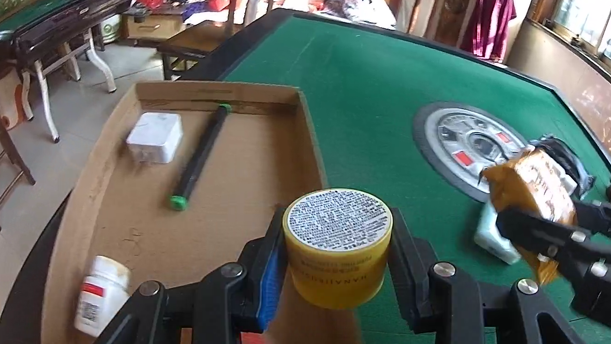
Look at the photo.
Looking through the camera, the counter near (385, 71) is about 49.6 centimeters away.
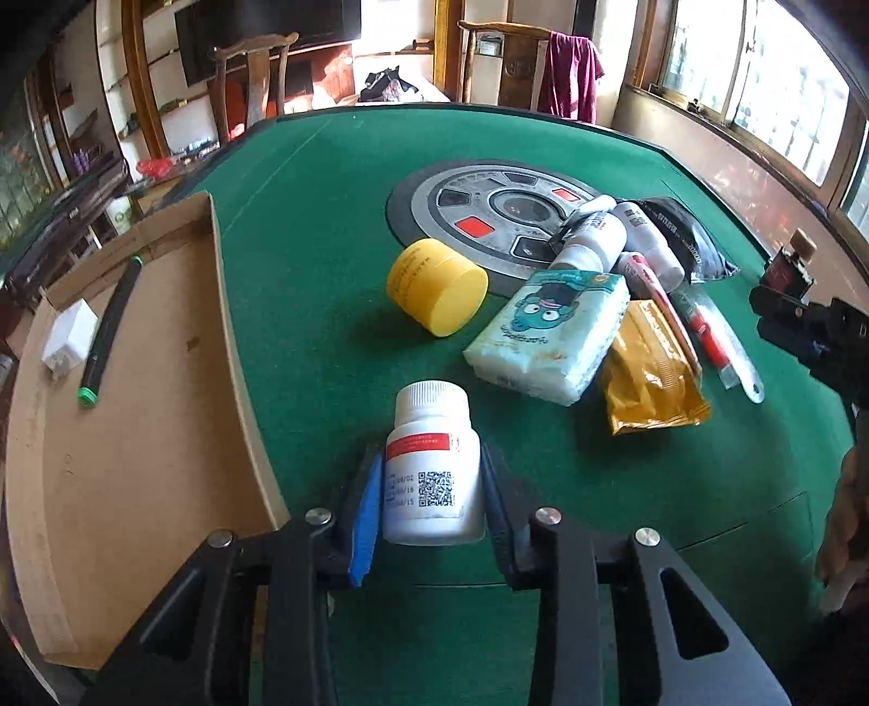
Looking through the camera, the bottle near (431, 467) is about 9.7 centimeters away.
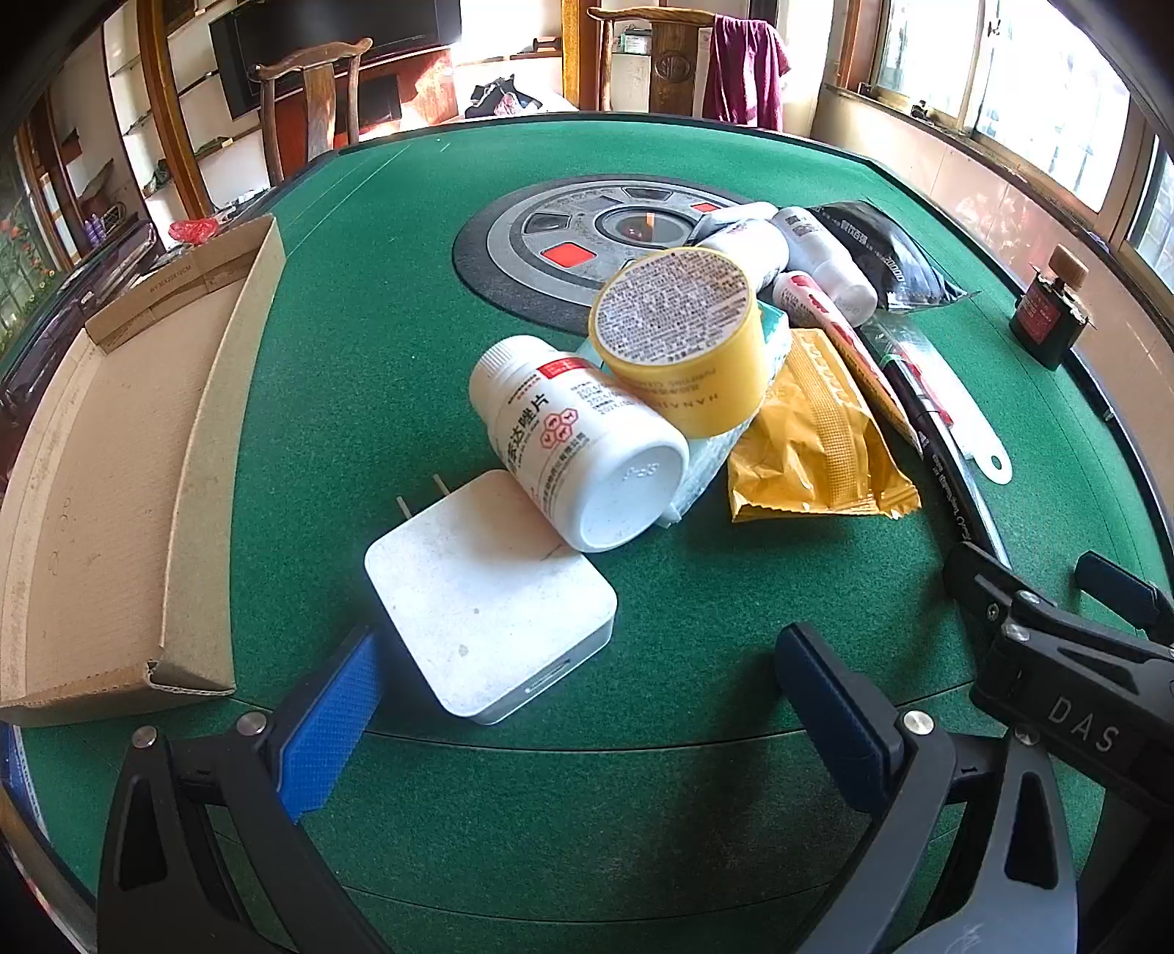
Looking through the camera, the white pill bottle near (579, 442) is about 9.0 centimeters away.
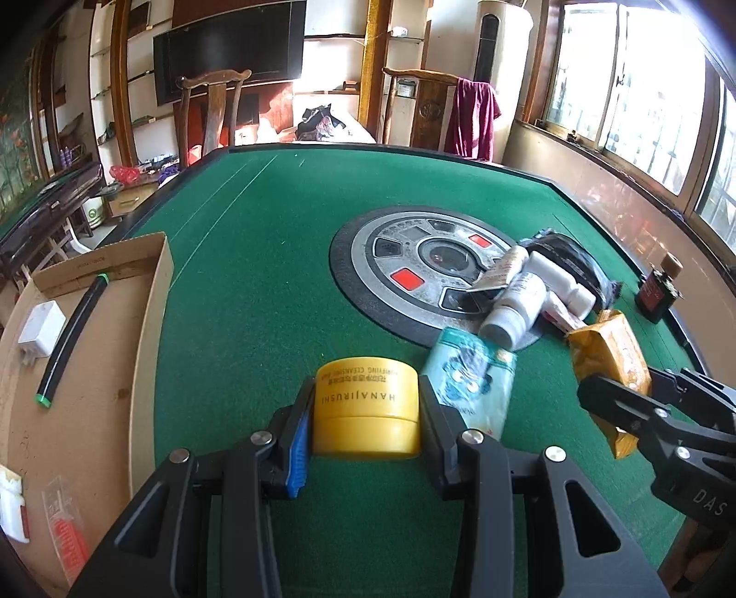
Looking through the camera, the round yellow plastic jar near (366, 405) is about 8.5 centimeters away.
